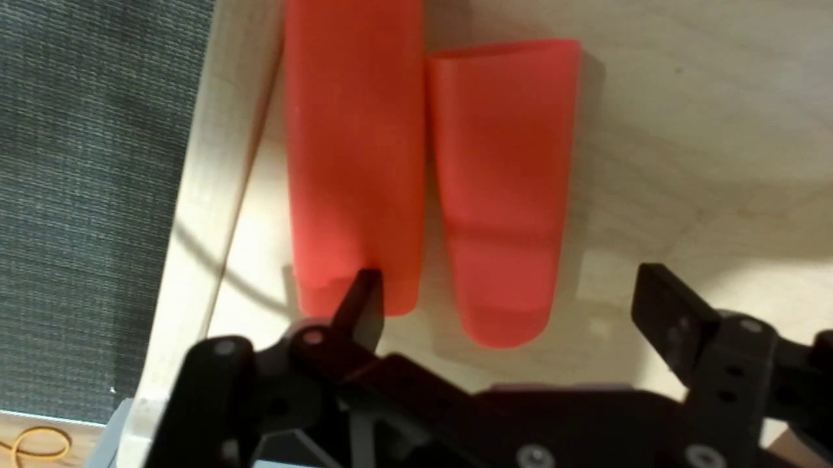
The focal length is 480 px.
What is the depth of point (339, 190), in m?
0.138
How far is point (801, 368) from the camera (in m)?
0.110
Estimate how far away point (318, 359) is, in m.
0.108
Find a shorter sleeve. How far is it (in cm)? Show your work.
Pixel: (508, 188)
Endpoints: (439, 197), (568, 192)
Apparent span = √((568 - 439)² + (197 - 192)²) = 129 px
Real span ≈ 3.9 cm
Distance = focal length × real span / apparent span = 480 × 3.9 / 129 = 14.5 cm
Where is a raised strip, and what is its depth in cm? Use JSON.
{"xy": [211, 182], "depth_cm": 15.3}
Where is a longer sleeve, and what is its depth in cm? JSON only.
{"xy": [355, 149], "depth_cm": 13.3}
